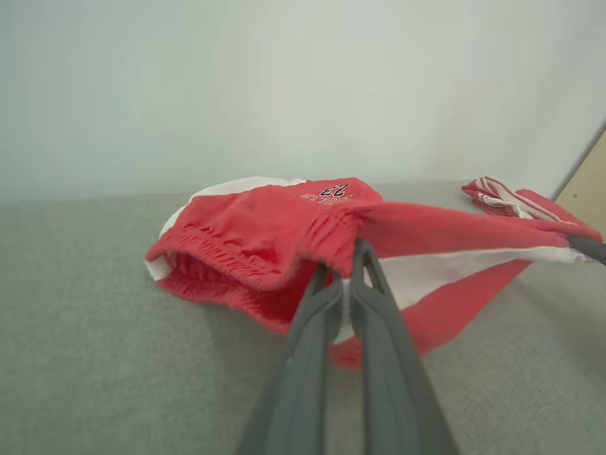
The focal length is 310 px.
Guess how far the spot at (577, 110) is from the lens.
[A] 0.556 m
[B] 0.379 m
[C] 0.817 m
[C]
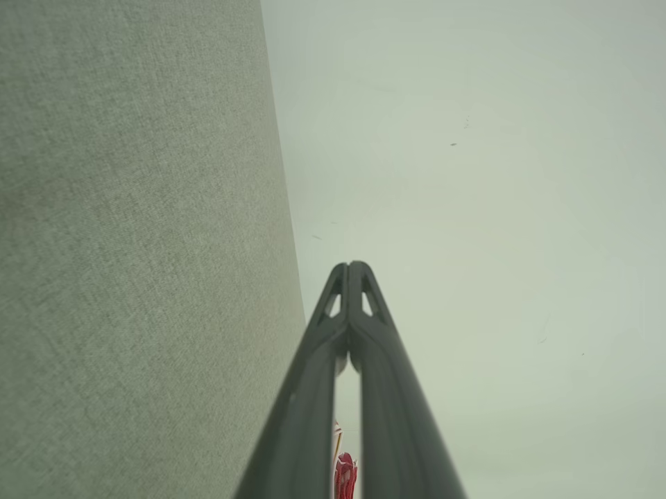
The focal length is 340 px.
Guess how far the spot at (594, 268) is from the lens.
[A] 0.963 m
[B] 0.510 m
[B]
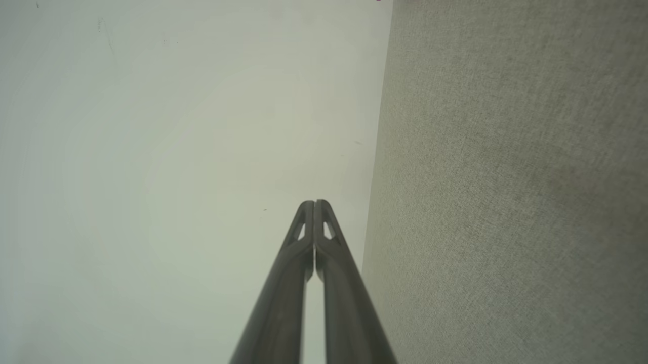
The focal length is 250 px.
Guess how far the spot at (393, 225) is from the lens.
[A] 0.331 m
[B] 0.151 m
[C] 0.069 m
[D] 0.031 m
[A]
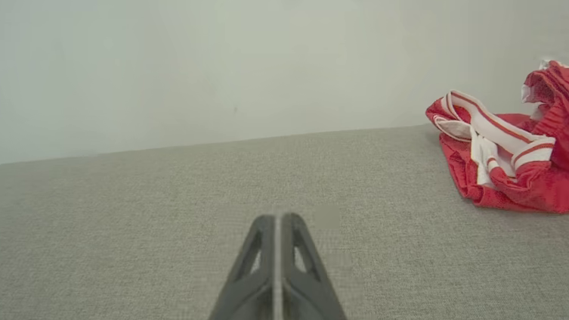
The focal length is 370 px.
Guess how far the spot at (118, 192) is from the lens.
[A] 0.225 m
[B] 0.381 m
[B]
